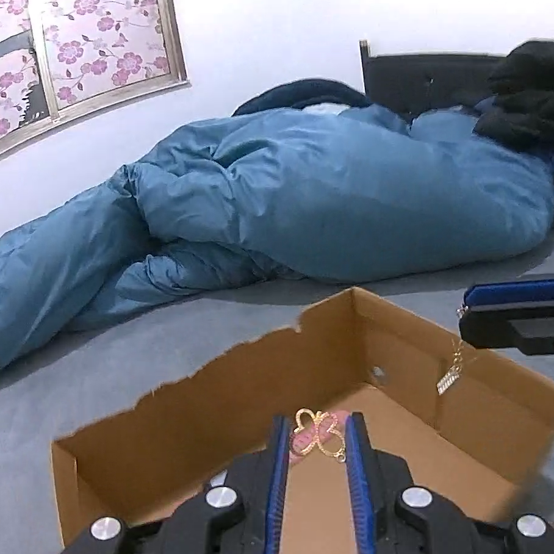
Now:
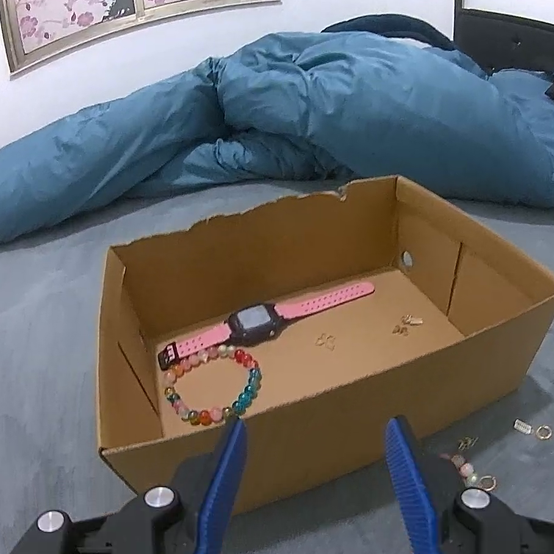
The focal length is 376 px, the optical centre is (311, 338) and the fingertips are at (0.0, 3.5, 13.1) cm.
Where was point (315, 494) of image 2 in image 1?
out of view
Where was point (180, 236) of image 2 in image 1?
[128, 415]
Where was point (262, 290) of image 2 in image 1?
[231, 446]
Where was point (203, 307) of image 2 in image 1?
[171, 477]
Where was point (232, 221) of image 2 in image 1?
[181, 387]
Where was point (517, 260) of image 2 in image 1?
[513, 376]
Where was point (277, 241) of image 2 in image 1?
[236, 393]
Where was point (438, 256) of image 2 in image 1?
[415, 371]
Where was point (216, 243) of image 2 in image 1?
[168, 412]
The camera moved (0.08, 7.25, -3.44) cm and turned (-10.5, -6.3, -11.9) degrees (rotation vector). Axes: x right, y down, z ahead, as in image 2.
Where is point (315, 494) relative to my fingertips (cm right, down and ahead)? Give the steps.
In image 1: out of view, so can't triangulate
Depth by eye ≈ 23.8 cm
Right of the camera ≈ 0.2 cm
Down from the camera ≈ 10.5 cm
Offset = (right, down, depth) - fingertips = (0.2, 10.5, 23.8) - (0.0, 3.5, 13.1) = (0.2, 7.0, 10.7) cm
Is that point where the fingertips would close? no
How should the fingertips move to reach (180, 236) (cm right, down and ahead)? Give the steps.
In image 1: (128, 415)
Lens distortion: too large to triangulate
Depth by eye ≈ 30.8 cm
Right of the camera ≈ -11.5 cm
Down from the camera ≈ -9.0 cm
Offset = (right, down, depth) - fingertips = (-11.5, -9.0, 30.8) - (0.0, 3.5, 13.1) = (-11.5, -12.5, 17.7) cm
Is that point where the fingertips would close? no
